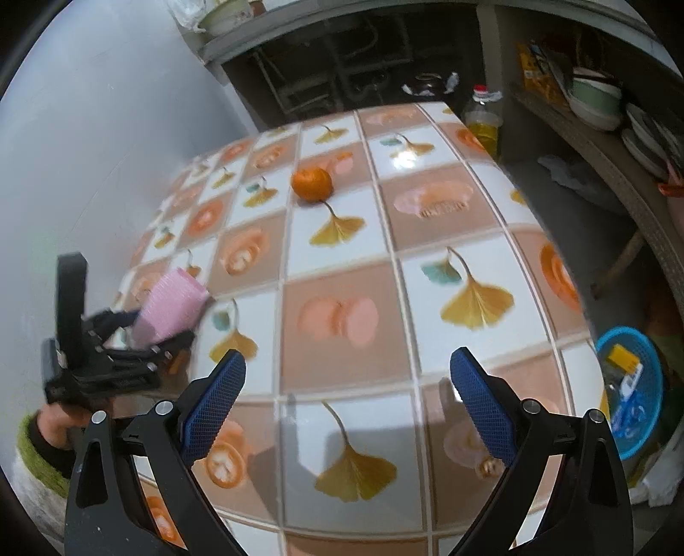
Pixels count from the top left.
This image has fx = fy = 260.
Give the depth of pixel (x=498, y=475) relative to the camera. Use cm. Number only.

10.3

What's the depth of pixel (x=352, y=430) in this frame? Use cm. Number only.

14.6

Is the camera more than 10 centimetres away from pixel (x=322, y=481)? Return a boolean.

true

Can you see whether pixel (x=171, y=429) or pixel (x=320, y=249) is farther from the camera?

pixel (x=320, y=249)

